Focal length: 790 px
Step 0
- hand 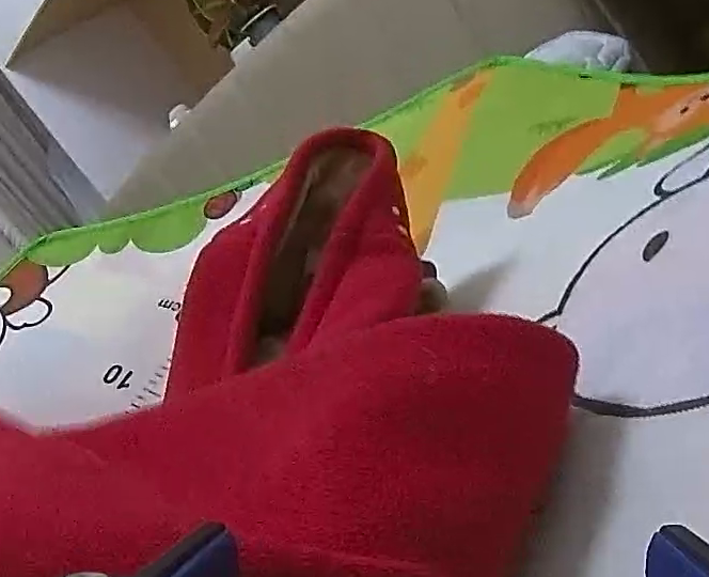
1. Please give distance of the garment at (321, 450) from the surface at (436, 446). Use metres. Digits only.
0.027
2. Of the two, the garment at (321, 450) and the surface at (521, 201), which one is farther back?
surface at (521, 201)
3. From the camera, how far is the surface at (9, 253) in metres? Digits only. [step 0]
2.712
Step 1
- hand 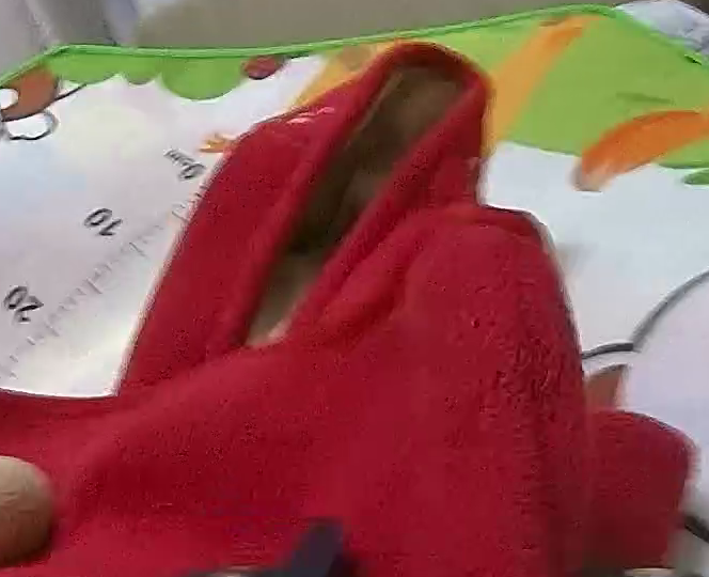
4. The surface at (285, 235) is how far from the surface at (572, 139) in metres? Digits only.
0.357
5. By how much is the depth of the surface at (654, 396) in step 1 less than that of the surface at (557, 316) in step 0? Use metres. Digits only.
0.092
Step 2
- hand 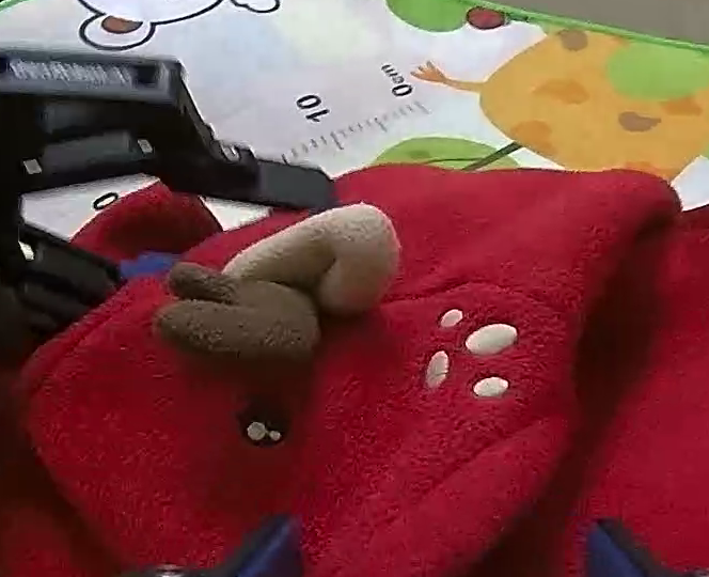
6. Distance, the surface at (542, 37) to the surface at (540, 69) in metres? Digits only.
0.057
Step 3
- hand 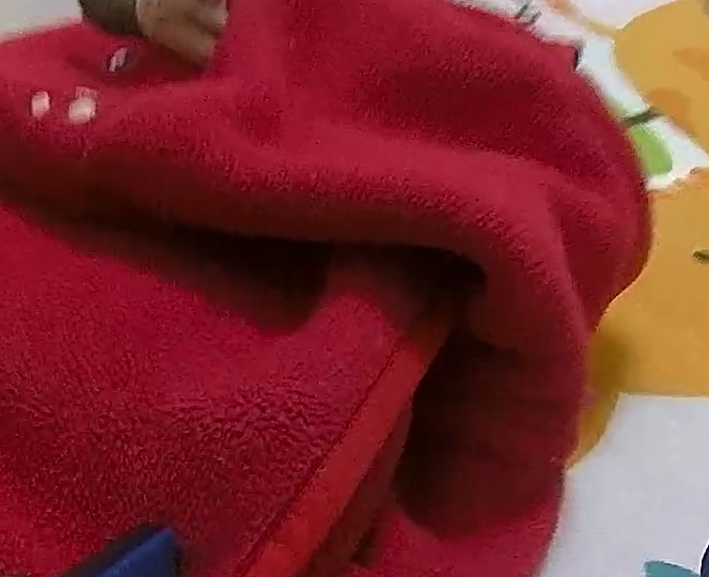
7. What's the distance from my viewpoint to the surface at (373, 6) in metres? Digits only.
0.235
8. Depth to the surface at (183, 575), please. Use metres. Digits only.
0.137
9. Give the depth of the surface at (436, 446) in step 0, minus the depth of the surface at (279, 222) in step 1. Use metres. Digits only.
-0.148
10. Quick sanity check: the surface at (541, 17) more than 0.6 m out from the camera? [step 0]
Yes
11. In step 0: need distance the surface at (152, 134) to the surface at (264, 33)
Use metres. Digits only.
0.706
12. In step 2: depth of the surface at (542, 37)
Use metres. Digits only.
0.796
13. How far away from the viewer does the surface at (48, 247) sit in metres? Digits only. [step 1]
0.654
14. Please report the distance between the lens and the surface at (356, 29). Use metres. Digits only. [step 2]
0.787
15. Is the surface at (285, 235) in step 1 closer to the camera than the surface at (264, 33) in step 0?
Yes
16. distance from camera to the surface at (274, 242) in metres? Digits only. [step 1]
0.324
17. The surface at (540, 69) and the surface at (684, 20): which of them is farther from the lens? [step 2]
surface at (684, 20)
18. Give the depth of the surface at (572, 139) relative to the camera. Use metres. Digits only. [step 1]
0.607
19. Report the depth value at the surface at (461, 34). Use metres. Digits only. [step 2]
0.804
